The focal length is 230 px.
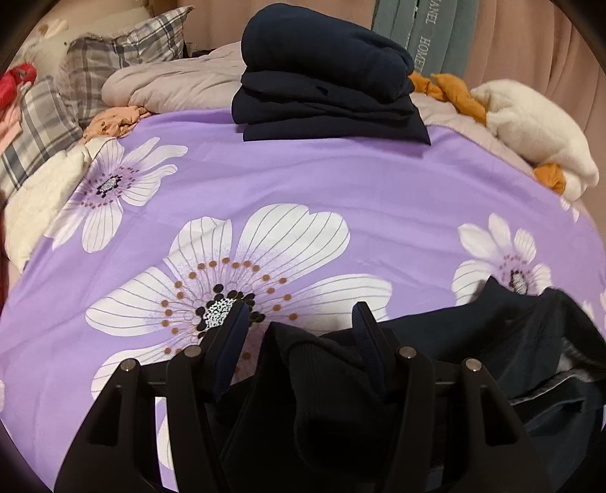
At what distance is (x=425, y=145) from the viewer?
0.31 meters

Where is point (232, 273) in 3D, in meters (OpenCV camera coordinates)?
(-0.057, 0.019, 0.181)

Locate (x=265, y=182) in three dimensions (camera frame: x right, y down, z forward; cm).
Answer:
(-4.2, -7.4, 25.0)

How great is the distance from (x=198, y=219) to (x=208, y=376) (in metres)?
0.18

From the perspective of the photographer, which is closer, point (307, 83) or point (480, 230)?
point (480, 230)

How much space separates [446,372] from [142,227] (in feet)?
0.90

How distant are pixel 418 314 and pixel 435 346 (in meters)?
0.04

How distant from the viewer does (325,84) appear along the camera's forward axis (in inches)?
11.30

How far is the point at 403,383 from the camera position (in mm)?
64

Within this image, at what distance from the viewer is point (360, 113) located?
11.21 inches

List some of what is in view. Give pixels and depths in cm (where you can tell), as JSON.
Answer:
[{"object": "dark navy garment", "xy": [492, 341]}, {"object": "white plush toy", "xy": [538, 128]}, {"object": "purple flowered bedsheet", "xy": [303, 181], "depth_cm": 25.7}]

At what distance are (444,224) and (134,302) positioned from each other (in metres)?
0.33

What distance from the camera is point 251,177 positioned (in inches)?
9.96

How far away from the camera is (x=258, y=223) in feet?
0.68

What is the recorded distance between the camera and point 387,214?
0.24m

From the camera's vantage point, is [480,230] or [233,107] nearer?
[480,230]

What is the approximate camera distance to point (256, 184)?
24.6cm
